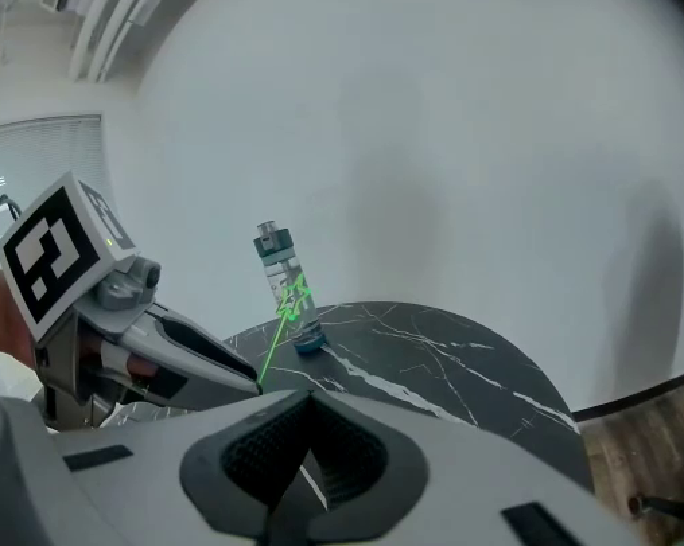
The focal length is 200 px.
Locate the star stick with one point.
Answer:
(282, 326)

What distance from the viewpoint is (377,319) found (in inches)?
17.40

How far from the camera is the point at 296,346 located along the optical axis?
15.21 inches

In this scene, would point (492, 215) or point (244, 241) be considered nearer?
point (492, 215)

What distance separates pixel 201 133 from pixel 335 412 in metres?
1.074

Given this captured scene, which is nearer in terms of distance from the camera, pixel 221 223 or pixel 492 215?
pixel 492 215

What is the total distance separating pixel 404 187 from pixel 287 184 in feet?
1.220

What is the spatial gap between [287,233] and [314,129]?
0.437 m

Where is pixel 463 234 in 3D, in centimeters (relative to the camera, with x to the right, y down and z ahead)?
(33.3, -10.8, 52.4)

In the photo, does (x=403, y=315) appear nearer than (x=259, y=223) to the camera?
Yes

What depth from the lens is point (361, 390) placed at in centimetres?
24.9

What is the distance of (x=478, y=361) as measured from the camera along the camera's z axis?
9.31 inches

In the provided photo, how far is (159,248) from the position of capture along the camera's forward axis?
0.911 metres

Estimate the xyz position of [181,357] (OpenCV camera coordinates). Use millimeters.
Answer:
(-94, 49, 92)

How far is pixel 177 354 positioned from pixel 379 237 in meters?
0.576

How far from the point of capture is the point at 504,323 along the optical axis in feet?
1.776

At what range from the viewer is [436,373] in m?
0.243

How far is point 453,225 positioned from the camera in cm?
52.8
